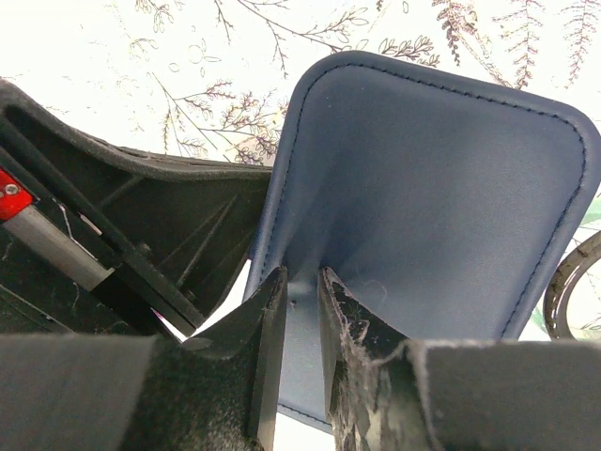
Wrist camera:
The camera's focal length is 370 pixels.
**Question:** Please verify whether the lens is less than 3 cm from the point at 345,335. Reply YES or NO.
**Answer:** NO

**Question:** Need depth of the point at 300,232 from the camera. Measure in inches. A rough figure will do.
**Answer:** roughly 6 in

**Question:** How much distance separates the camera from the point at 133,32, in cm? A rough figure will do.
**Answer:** roughly 19 cm

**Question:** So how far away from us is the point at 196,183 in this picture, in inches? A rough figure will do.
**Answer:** roughly 5 in

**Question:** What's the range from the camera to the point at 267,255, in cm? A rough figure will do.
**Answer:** roughly 15 cm

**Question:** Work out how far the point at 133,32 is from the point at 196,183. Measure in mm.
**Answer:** roughly 112 mm

